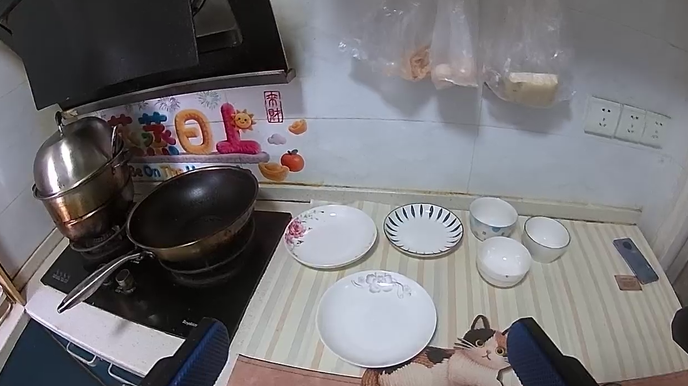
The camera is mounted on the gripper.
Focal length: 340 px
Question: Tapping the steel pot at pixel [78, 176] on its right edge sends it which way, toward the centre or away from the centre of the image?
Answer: away from the centre

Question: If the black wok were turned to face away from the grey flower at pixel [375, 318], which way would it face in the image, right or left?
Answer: left

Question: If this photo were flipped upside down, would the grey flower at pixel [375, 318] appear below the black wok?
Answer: no

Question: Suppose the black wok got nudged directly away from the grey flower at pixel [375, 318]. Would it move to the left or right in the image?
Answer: left

